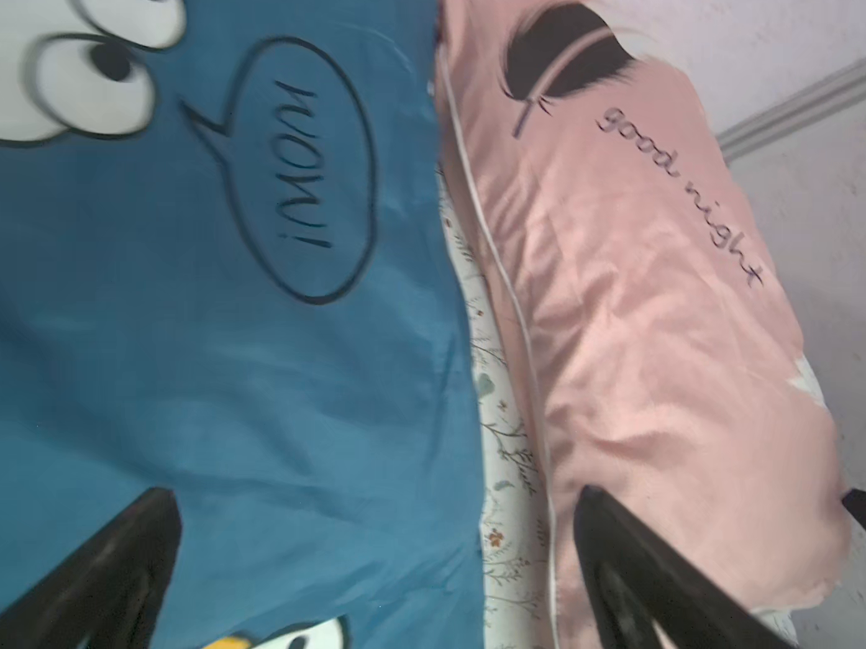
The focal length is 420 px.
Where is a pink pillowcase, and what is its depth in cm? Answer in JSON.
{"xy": [673, 409], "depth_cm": 30.1}
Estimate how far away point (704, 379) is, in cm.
30.8
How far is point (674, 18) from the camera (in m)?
0.471
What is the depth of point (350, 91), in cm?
27.6
